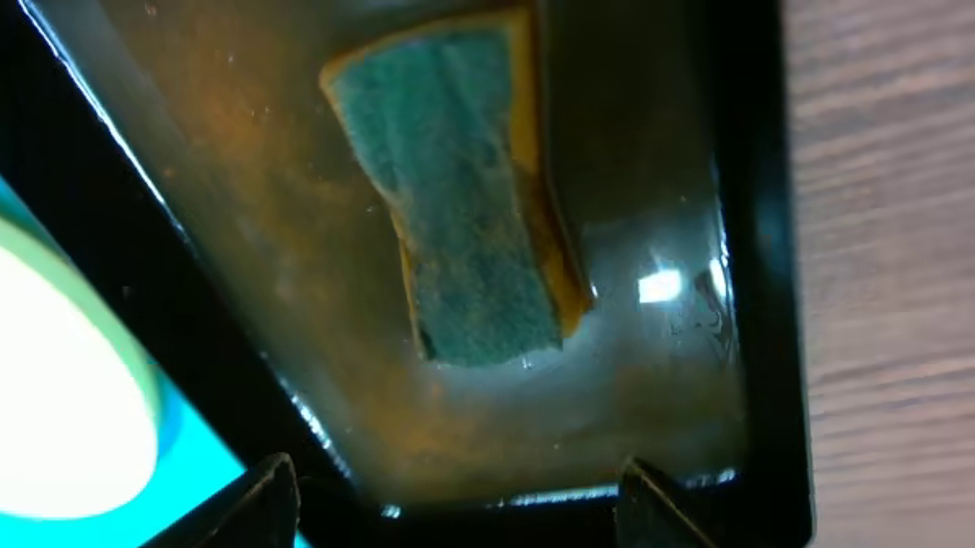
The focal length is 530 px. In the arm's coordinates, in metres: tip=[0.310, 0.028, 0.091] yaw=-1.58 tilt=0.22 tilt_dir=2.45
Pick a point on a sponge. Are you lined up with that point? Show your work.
Sponge: at (461, 212)
Going straight down, the gripper lands at: (490, 268)
Gap right in the picture: about -0.009 m
Gap up in the picture: about 0.018 m
Picture right, in the arm's axes = (cos(yaw), sin(yaw)) = (cos(-1.58), sin(-1.58)) = (-0.009, -1.000)
Picture up, in the arm's axes = (-sin(yaw), cos(yaw)) = (1.000, -0.009)
Move = gap right * picture right + gap up * picture up = -0.009 * (-0.009, -1.000) + 0.018 * (1.000, -0.009) = (0.018, 0.009) m
Goal = tip + move = (0.310, 0.028) + (0.018, 0.009) = (0.328, 0.037) m
Length of the move = sqrt(0.018^2 + 0.009^2) = 0.02012 m
Lined up (within 0.02 m)? 0.02012 >= 0.02, so no
